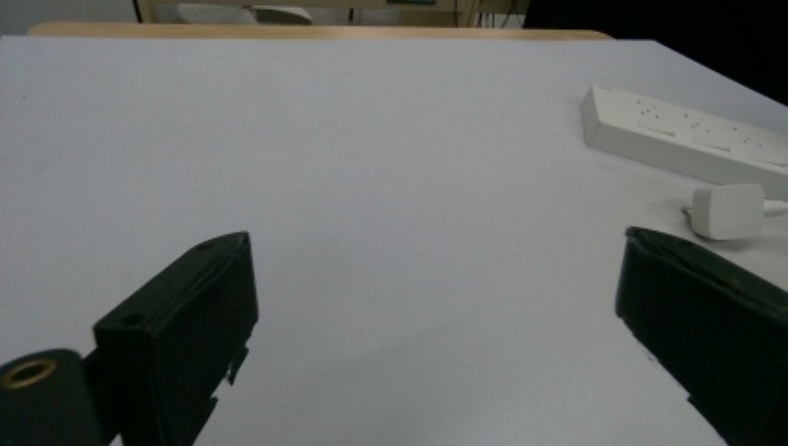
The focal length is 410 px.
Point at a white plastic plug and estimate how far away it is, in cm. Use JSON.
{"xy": [729, 209], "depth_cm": 26.3}
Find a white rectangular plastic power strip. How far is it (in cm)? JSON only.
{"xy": [714, 149], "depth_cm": 32.6}
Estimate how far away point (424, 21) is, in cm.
167.6
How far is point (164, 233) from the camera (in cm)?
20.6
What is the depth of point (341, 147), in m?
0.286
